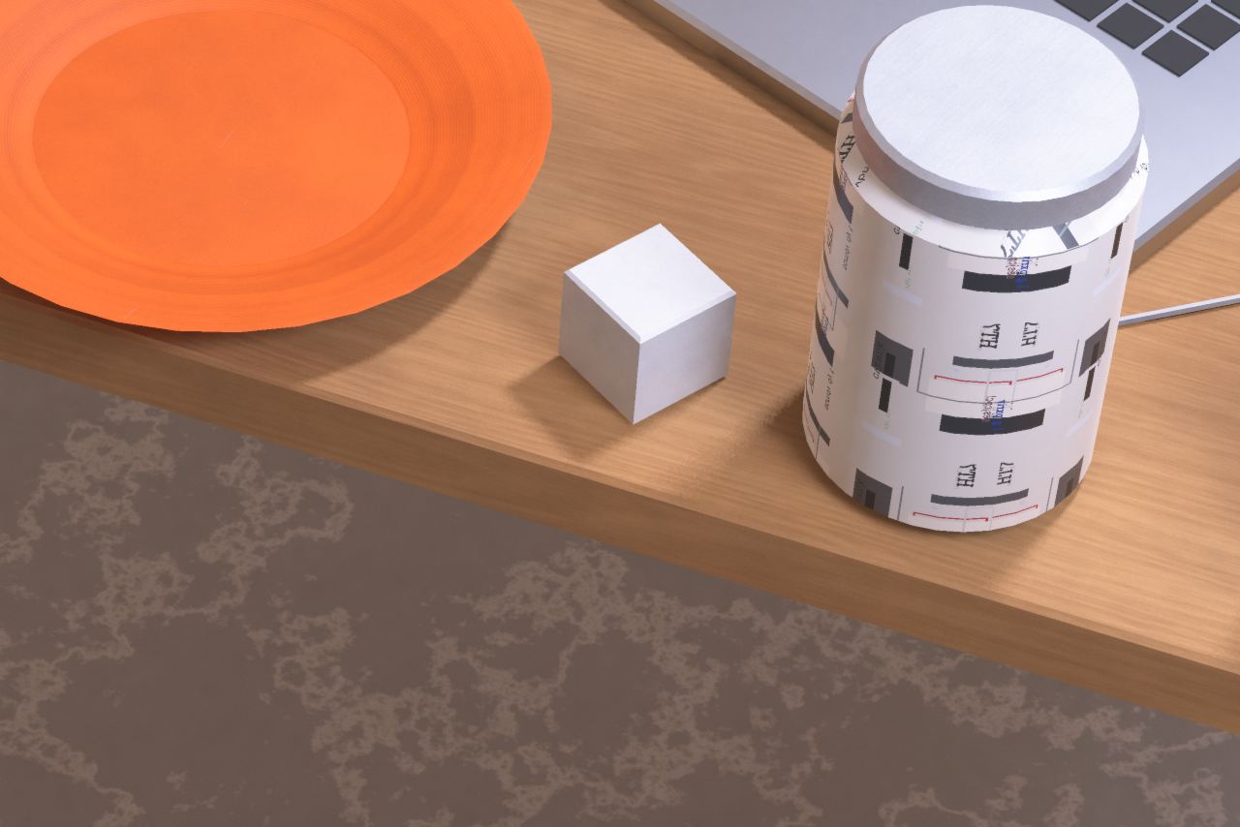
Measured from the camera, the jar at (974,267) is 4 feet away.
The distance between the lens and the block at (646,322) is 4 feet.
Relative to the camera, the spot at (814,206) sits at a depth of 5 feet.
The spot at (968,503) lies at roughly 4 feet from the camera.
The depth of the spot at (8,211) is 5 feet.
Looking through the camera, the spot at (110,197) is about 5 feet away.
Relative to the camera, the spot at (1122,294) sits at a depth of 4 feet.
